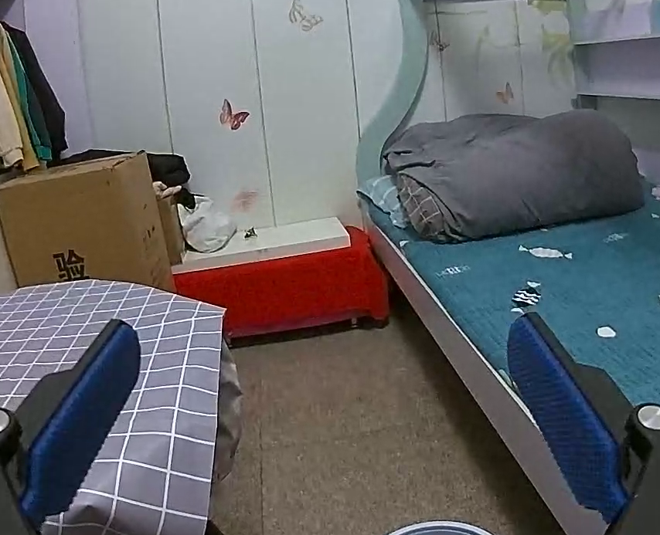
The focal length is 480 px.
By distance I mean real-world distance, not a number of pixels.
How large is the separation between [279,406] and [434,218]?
2.531ft

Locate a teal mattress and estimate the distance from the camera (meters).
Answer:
(616,297), 0.960 meters

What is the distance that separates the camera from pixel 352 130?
6.417ft

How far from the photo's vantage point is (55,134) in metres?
1.477

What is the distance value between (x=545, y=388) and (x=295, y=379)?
5.201ft

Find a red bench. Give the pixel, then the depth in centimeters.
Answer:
(284, 291), 177.1 centimeters

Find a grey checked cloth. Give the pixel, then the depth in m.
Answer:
(11, 352), 0.491 m

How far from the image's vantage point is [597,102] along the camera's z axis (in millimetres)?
1964

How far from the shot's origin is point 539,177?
4.595 ft

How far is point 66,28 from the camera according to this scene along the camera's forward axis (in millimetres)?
1566

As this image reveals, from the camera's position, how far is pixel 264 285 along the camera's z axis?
1.752 meters

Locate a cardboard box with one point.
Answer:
(89, 220)

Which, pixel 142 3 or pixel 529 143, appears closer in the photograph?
pixel 529 143

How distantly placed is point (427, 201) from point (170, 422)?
1.203 m

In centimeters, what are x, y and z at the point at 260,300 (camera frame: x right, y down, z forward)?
(-25.6, 12.7, 177.1)

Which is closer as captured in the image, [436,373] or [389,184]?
[436,373]

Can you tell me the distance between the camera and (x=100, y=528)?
292mm

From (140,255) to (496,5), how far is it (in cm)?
180.9

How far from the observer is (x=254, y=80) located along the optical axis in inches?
72.13

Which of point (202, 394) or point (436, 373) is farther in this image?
point (436, 373)

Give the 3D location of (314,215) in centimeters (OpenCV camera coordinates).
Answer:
(-6.9, -22.5, 206.3)
